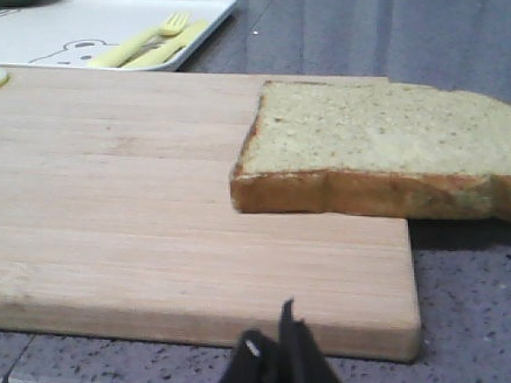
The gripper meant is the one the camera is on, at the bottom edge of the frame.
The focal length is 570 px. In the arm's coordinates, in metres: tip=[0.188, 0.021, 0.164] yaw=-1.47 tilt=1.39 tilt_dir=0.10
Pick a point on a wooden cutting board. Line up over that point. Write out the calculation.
Wooden cutting board: at (94, 204)
Where the gripper would land: below the picture
Error right in the picture: about -0.079 m
Error up in the picture: about 0.135 m
Picture right, in the arm's axes = (cos(yaw), sin(yaw)) = (cos(-1.47), sin(-1.47)) = (0.101, -0.995)
Picture up, in the arm's axes = (-sin(yaw), cos(yaw)) = (0.995, 0.101)
Move = error right * picture right + error up * picture up = -0.079 * (0.101, -0.995) + 0.135 * (0.995, 0.101) = (0.126, 0.092) m
New position = tip + move = (0.188, 0.021) + (0.126, 0.092) = (0.314, 0.113) m
Distance to move = sqrt(0.126^2 + 0.092^2) = 0.156 m
Lined up before moving (within 0.02 m)? 0.156 >= 0.02, so no
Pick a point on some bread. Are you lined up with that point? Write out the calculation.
Bread: at (399, 146)
Where the gripper would land: below the picture
Error right in the picture: about 0.057 m
Error up in the picture: about 0.156 m
Picture right, in the arm's axes = (cos(yaw), sin(yaw)) = (cos(-1.47), sin(-1.47)) = (0.101, -0.995)
Picture up, in the arm's axes = (-sin(yaw), cos(yaw)) = (0.995, 0.101)
Move = error right * picture right + error up * picture up = 0.057 * (0.101, -0.995) + 0.156 * (0.995, 0.101) = (0.161, -0.041) m
New position = tip + move = (0.188, 0.021) + (0.161, -0.041) = (0.349, -0.020) m
Distance to move = sqrt(0.161^2 + (-0.041)^2) = 0.166 m
Lined up (within 0.02 m)? 0.166 >= 0.02, so no
